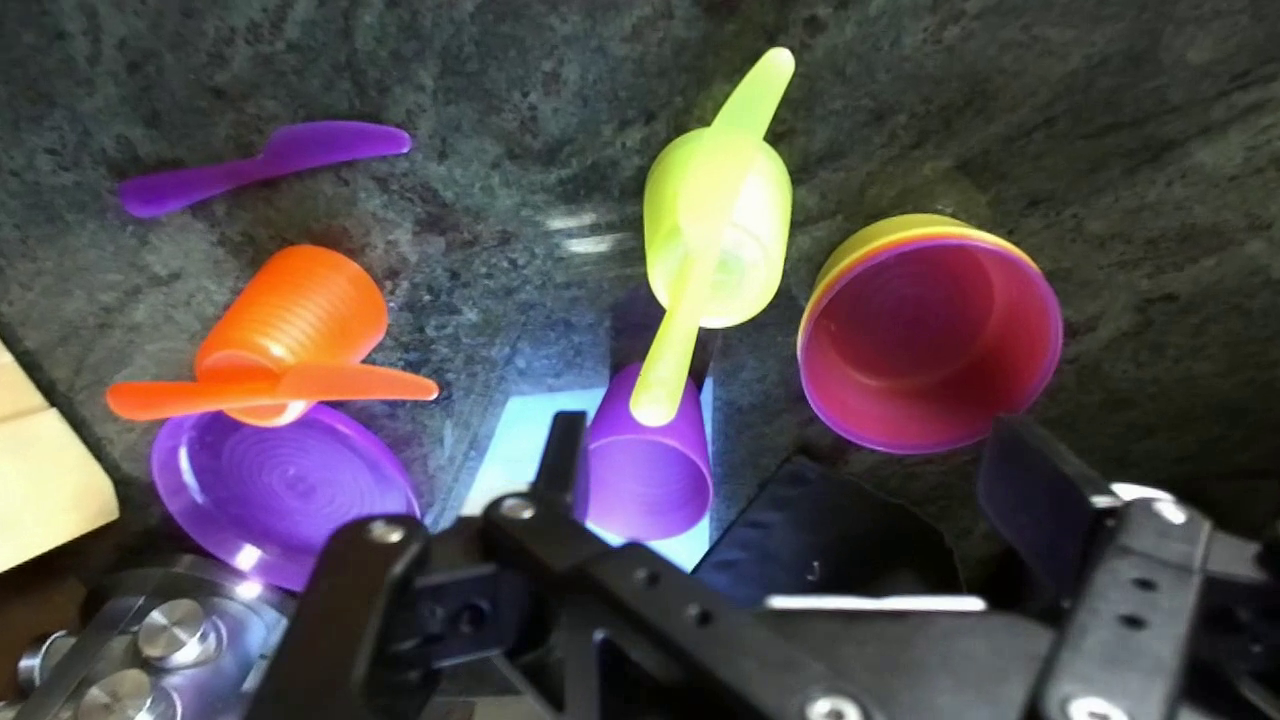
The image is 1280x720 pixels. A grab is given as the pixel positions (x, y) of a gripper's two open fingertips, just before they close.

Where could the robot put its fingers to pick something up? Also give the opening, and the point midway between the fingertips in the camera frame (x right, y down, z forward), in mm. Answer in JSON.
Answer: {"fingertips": [[640, 201], [781, 300]], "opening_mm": 79, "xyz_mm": [30, -49, 326]}

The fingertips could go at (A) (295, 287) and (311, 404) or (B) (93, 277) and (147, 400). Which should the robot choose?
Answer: A

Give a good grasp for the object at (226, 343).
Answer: [[233, 280], [268, 410]]

